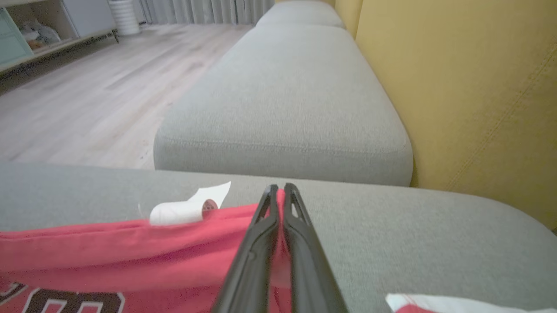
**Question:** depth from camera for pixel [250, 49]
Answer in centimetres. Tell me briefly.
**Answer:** From the lens, pixel [250, 49] is about 76.0 cm away.

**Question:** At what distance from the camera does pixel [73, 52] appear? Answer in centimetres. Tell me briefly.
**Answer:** From the lens, pixel [73, 52] is about 206.3 cm away.

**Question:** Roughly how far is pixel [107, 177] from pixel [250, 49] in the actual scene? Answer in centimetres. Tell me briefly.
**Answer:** Measured in 3D, the distance from pixel [107, 177] to pixel [250, 49] is 65.7 cm.

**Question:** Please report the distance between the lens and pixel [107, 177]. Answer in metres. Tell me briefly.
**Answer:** Measured from the camera, pixel [107, 177] is 0.302 m away.

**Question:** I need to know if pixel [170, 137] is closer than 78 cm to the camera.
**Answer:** Yep

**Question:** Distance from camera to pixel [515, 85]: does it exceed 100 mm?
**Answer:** Yep

